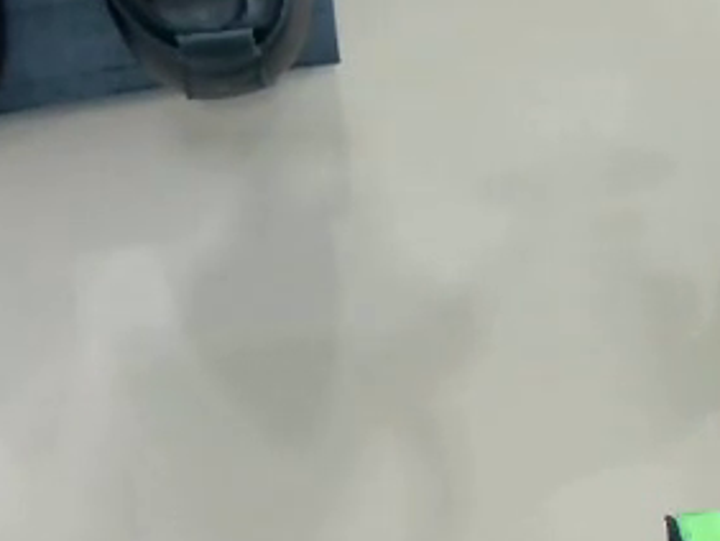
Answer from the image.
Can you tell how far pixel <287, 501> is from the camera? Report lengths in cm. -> ~45.0 cm
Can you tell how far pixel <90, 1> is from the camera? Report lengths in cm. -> ~36.1 cm
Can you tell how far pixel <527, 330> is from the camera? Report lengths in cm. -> ~46.1 cm
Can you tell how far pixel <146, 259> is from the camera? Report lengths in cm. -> ~43.7 cm
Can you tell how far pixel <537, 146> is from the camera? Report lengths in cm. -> ~45.7 cm
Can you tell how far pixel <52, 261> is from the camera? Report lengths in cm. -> ~43.2 cm
